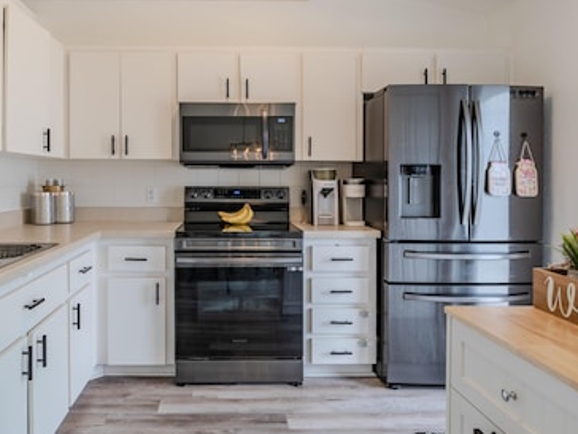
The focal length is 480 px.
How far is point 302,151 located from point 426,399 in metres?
1.70

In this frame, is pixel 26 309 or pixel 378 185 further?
pixel 378 185

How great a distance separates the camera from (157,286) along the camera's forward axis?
2892mm

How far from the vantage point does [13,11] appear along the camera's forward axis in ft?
7.05

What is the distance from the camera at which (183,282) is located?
9.42ft

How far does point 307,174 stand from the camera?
361 cm

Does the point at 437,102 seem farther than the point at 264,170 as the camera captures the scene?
No

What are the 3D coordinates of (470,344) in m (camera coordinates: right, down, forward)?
(0.44, 0.32, 1.30)

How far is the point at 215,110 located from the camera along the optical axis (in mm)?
3114

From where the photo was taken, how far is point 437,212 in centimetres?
307

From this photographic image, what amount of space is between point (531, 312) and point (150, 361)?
2229mm

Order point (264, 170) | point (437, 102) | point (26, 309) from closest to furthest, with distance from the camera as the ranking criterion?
point (26, 309), point (437, 102), point (264, 170)

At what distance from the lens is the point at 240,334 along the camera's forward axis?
294cm

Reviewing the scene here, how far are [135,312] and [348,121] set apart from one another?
1907 millimetres

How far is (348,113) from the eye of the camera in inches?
133

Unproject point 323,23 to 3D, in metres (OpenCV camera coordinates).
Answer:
(0.23, -1.41, 3.53)

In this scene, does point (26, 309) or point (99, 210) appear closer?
point (26, 309)

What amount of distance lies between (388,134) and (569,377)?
7.32ft

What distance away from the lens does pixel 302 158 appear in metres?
3.35

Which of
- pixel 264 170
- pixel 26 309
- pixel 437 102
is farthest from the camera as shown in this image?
pixel 264 170

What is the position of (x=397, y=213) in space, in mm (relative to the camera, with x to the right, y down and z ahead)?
(635, -23, 3029)

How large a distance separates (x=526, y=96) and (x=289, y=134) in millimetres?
1420

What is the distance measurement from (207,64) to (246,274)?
1.45 m
